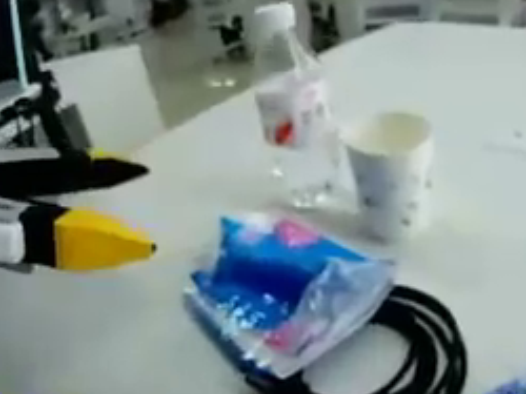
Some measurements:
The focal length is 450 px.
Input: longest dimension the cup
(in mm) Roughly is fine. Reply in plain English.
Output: Around 96 mm long.
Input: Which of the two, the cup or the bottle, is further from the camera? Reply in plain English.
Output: I think the bottle.
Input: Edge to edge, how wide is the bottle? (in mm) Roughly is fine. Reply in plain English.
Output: Approximately 54 mm.
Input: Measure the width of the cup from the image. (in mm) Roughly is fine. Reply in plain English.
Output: About 53 mm across.
